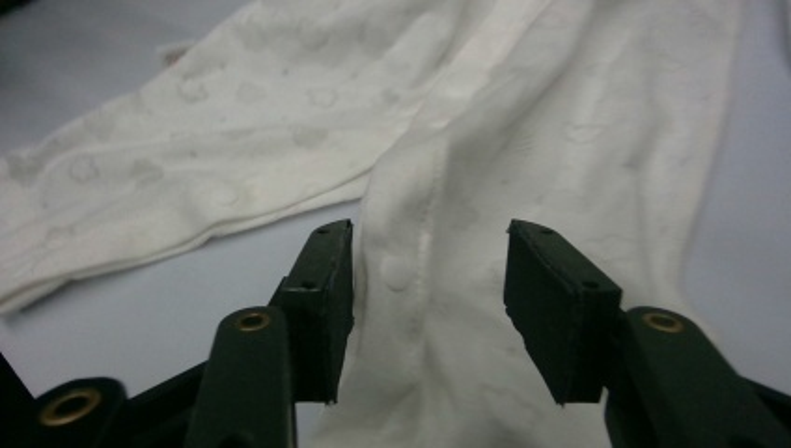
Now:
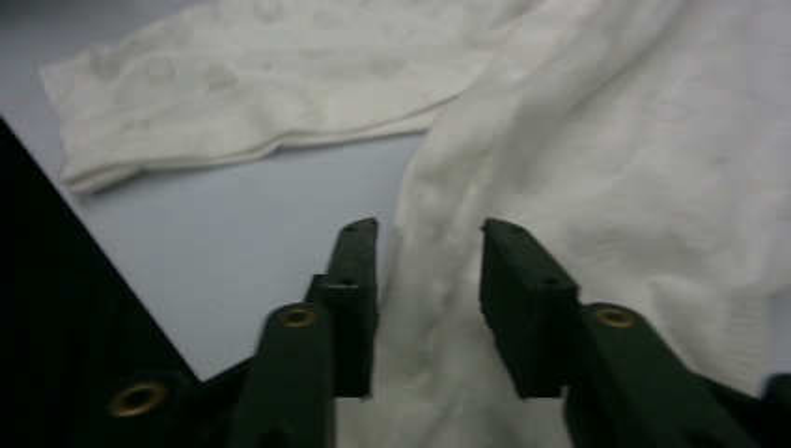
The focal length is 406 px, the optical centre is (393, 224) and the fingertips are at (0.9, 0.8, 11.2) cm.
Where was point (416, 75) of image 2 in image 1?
[341, 143]
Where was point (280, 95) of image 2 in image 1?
[208, 181]
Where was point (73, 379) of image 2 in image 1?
out of view
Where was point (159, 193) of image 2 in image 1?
[91, 298]
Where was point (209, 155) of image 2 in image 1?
[139, 254]
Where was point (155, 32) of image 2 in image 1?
[75, 128]
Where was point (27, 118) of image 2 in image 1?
out of view
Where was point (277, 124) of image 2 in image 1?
[206, 212]
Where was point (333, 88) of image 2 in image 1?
[259, 168]
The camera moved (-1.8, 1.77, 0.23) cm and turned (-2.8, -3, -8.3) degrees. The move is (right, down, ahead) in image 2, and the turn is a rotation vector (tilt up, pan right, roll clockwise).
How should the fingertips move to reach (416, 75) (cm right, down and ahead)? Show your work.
In image 1: (341, 143)
Lens distortion: small
With the camera's turn undone = (341, 143) rotated by (2.8, 3, 8.3) degrees = (376, 117)
Shift in y = 117 − 75 = 42 px
Pixels from centre = 117 − 224 = -107 px
Depth = (focal length × move down − pixels from centre × move ahead) / shift = (406 × 1.77 − (-107) × 0.23) / 42 = (718.62 − (-24.61)) / 42 = 743.23 / 42 = 17.7 cm
Right of the camera = (x − centre x) × depth / focal length = (416 − 393) × 17.7 / 406 = 1.0 cm
Down from the camera = (y − centre y) × depth / focal length = (75 − 224) × 17.7 / 406 = -6.5 cm
From the fingertips = (right, down, depth) − fingertips = (1.0, -6.5, 17.7) − (0.9, 0.8, 11.2) = (0.1, -7.3, 6.5) cm
Is that point where the fingertips would close? no
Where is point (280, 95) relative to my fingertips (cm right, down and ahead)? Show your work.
In image 1: (208, 181)
Lens distortion: small
With the camera's turn undone = (208, 181) rotated by (2.8, 3, 8.3) degrees = (241, 138)
Shift in y = 138 − 95 = 43 px
Pixels from centre = 138 − 224 = -86 px
Depth = (focal length × move down − pixels from centre × move ahead) / shift = (406 × 1.77 − (-86) × 0.23) / 43 = (718.62 − (-19.78)) / 43 = 738.4 / 43 = 17.2 cm
Right of the camera = (x − centre x) × depth / focal length = (280 − 393) × 17.2 / 406 = -4.8 cm
Down from the camera = (y − centre y) × depth / focal length = (95 − 224) × 17.2 / 406 = -5.5 cm
From the fingertips = (right, down, depth) − fingertips = (-4.8, -5.5, 17.2) − (0.9, 0.8, 11.2) = (-5.7, -6.3, 6.0) cm
Is that point where the fingertips would close? no
